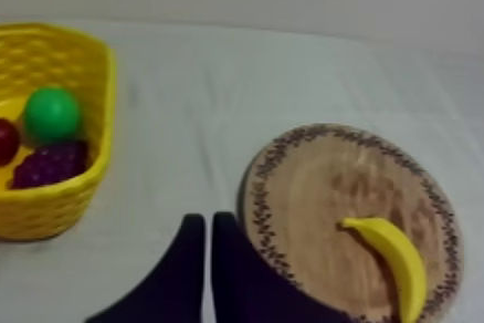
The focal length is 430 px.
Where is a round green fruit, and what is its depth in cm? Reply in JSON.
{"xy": [53, 114], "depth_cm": 47.5}
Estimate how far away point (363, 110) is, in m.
0.676
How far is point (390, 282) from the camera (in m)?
0.460
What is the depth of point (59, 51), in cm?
51.7
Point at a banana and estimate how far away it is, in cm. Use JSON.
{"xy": [390, 254], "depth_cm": 47.0}
